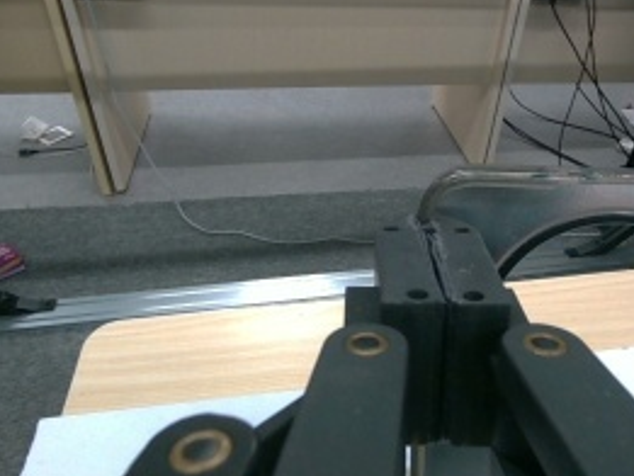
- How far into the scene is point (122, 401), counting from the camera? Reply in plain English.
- It's about 0.37 m away.
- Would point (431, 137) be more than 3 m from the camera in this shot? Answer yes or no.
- no
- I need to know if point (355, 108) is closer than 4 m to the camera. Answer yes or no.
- yes
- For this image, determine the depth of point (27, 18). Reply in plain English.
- Approximately 1.36 m.
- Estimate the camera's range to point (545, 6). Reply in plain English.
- 1.41 m from the camera.
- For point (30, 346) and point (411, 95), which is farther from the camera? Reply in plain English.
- It's point (411, 95).
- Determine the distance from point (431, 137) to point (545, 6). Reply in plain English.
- Best guess: 0.67 m.
